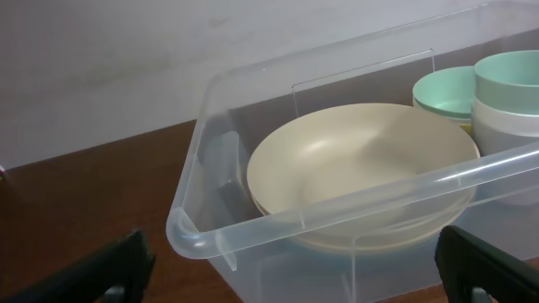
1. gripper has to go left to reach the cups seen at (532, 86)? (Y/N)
N
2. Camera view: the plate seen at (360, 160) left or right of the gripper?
The plate seen at (360, 160)? right.
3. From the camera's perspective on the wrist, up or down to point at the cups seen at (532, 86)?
Looks like up.
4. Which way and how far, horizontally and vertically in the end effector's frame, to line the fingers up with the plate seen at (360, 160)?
Move the gripper 71 millimetres to the right and 101 millimetres down.
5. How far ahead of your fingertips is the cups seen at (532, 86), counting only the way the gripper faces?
130 millimetres ahead.
